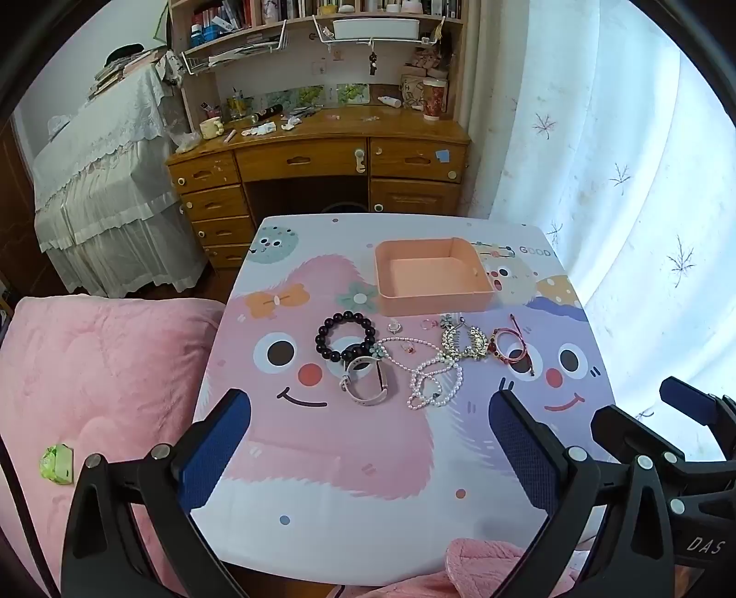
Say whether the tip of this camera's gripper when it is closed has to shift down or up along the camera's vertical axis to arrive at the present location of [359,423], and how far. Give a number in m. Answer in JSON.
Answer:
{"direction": "down", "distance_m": 0.106}

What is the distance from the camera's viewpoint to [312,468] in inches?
11.91

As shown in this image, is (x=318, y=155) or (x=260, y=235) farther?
(x=318, y=155)

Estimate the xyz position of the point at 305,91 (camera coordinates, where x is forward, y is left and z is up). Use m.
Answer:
(1.054, 0.302, 1.080)

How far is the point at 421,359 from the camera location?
0.389 metres

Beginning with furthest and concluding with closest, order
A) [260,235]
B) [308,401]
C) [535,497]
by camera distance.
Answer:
[260,235] > [308,401] > [535,497]

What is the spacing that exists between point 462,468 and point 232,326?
0.399m

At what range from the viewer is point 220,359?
0.392 m

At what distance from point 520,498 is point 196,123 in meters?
1.625

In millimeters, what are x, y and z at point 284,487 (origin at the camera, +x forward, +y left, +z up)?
(287, 100, -213)

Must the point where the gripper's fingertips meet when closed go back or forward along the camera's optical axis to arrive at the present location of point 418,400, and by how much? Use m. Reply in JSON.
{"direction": "forward", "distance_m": 0.223}

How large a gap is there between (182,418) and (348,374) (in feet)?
1.435

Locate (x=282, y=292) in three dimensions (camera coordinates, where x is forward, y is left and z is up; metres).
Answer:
(0.468, 0.144, 0.034)

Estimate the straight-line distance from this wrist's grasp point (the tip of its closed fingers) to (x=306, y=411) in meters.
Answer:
0.249

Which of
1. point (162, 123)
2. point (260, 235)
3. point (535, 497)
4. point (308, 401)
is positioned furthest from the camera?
point (162, 123)

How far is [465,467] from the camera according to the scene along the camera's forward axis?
0.297 meters

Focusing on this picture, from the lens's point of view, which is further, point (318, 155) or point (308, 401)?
point (318, 155)

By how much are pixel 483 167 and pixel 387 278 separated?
55.6 cm

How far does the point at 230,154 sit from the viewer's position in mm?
840

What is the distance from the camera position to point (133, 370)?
500 millimetres

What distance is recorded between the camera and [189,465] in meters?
0.062

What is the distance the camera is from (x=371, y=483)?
0.291 m

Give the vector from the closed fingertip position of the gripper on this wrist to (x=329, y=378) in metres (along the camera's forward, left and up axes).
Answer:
(0.245, 0.051, -0.056)

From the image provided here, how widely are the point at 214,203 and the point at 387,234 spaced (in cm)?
87.6

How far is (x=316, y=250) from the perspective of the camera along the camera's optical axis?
0.528 meters

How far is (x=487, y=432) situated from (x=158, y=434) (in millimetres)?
630

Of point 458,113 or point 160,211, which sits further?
point 160,211
